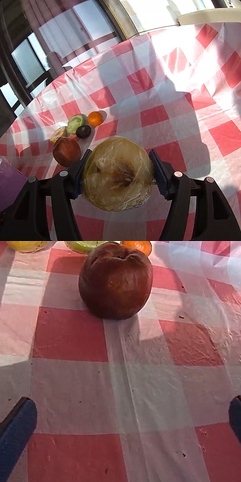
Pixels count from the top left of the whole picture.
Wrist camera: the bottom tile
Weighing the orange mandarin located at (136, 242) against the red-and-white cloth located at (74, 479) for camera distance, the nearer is the red-and-white cloth.
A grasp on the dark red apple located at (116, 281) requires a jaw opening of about 2.3 inches.
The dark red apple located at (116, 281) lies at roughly 7.0 inches from the camera.
